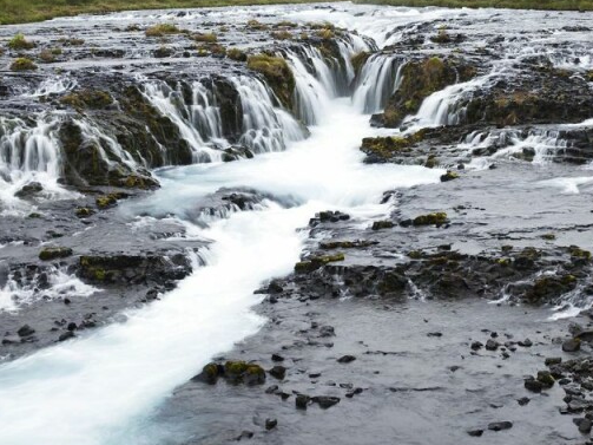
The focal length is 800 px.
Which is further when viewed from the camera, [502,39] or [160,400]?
[502,39]

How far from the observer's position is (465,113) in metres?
28.1

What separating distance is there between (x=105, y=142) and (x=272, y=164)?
539cm

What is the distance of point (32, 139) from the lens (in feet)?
79.0

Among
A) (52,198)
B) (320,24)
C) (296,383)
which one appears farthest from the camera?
(320,24)

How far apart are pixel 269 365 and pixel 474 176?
11592 mm

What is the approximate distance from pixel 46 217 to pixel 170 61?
14110mm

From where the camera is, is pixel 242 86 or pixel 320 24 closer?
pixel 242 86

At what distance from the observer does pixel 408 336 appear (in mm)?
13960

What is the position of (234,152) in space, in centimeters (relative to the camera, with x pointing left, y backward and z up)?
(212, -2742, 238)

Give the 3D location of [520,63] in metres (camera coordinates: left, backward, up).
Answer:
(-9.08, -31.88, 6.45)

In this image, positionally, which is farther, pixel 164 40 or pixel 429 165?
pixel 164 40

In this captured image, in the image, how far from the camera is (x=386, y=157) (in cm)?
2570

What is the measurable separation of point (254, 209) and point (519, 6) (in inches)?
1558

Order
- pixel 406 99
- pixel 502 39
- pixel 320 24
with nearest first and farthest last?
1. pixel 406 99
2. pixel 502 39
3. pixel 320 24

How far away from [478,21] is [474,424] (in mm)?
38538

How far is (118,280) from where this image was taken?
675 inches

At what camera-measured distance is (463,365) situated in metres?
12.8

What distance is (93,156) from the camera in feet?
79.0

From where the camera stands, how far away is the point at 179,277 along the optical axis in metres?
17.4

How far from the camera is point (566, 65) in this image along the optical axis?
31947 millimetres

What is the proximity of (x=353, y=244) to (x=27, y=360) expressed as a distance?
7342 mm

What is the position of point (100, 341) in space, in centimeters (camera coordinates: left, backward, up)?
(354, -1482, -215)
